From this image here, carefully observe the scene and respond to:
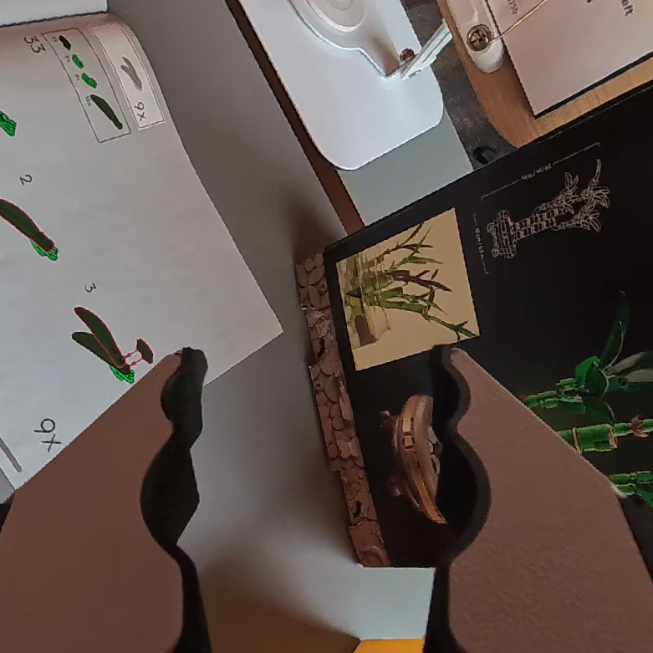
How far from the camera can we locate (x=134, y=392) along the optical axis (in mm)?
116

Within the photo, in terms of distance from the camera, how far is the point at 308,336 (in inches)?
16.34

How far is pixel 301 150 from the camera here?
0.452m

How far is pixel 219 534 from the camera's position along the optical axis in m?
0.339

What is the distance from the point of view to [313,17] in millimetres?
481

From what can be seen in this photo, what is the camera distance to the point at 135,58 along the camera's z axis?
37.3cm
